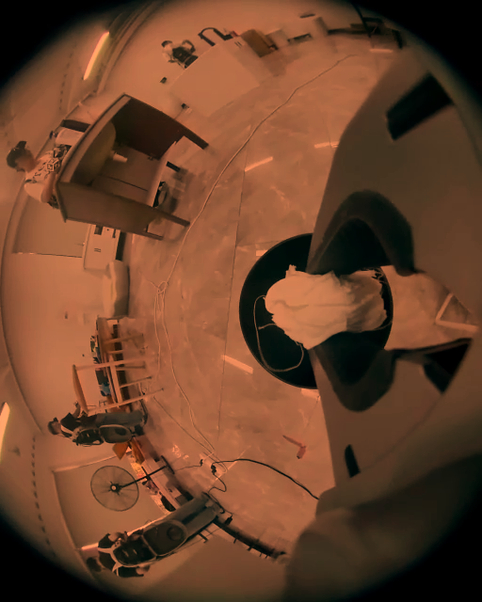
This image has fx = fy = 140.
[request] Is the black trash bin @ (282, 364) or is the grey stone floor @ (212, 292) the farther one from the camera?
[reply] It's the grey stone floor.
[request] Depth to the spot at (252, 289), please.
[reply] 0.246 metres or so.
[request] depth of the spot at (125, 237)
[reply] It's roughly 2.272 metres from the lens.
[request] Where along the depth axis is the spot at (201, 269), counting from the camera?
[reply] Maybe 0.684 metres.
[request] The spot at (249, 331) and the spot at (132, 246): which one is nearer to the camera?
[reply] The spot at (249, 331), by the look of it.
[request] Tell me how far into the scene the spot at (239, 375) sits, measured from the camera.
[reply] 0.542 metres from the camera.
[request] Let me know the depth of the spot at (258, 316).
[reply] Looks like 0.268 metres.
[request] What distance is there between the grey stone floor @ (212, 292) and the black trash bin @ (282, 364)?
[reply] I'd say 0.478 metres.
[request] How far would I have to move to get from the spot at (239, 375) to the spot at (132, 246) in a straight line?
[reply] 2.314 metres or so.
